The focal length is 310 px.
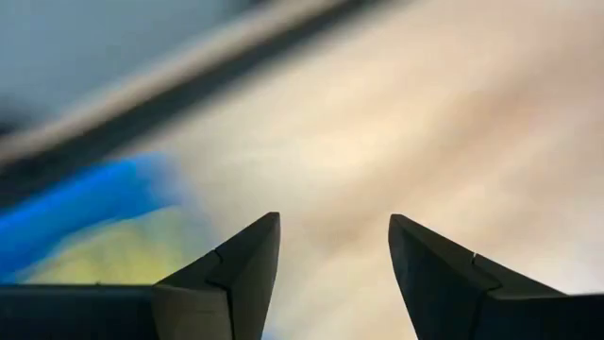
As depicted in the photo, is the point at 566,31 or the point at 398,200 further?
the point at 566,31

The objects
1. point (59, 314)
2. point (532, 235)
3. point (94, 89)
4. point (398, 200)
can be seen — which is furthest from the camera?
point (532, 235)

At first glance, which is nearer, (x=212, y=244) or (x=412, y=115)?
(x=212, y=244)

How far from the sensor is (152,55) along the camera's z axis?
197 millimetres

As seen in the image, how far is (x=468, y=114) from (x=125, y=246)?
0.869 ft

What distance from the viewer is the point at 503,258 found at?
246mm

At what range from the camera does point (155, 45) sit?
0.648 feet

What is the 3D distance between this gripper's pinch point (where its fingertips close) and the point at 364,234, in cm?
12.1

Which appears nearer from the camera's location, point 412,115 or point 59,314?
point 59,314

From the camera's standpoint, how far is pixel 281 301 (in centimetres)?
21.1

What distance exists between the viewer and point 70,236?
0.602ft

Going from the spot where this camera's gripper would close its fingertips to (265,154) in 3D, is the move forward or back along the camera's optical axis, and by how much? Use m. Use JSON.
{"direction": "forward", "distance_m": 0.100}

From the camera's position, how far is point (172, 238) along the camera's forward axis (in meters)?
0.197

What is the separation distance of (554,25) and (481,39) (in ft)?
0.245

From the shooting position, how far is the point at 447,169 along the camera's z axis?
23.7 cm

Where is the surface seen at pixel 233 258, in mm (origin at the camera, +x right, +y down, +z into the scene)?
(-16, 20, 70)

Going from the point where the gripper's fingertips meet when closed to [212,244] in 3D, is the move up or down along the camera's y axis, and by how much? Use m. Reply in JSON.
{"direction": "down", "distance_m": 0.028}

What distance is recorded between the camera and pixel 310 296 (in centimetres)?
21.5

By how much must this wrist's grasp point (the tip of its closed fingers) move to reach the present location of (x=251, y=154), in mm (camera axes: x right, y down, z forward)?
(-46, -32, 99)

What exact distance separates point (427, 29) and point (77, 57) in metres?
0.246

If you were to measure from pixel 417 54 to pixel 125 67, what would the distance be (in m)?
0.207

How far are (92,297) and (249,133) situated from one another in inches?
7.01

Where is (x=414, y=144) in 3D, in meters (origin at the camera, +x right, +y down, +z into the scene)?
(0.084, -0.022, 0.232)

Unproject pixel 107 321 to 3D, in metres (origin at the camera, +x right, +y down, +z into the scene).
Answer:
(-0.024, 0.018, 0.036)

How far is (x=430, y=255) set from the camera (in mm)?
76

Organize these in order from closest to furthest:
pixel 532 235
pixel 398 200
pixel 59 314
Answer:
1. pixel 59 314
2. pixel 398 200
3. pixel 532 235

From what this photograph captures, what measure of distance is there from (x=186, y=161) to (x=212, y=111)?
37mm
